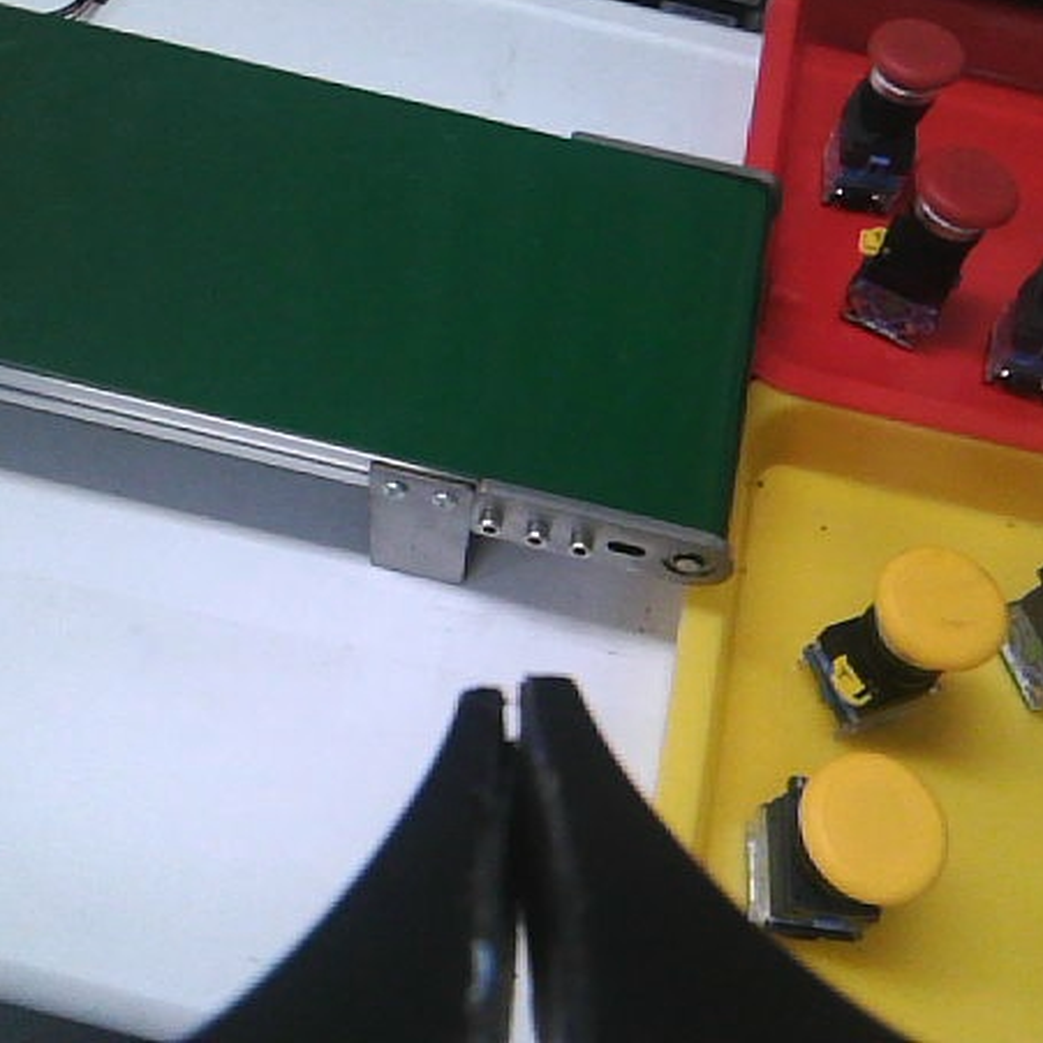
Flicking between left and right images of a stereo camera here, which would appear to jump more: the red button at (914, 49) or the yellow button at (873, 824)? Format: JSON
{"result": "the yellow button"}
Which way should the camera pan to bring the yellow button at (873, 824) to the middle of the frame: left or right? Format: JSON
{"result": "right"}
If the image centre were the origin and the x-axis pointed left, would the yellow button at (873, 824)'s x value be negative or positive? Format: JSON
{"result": "negative"}
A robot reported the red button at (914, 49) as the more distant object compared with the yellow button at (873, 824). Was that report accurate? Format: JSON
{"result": "yes"}
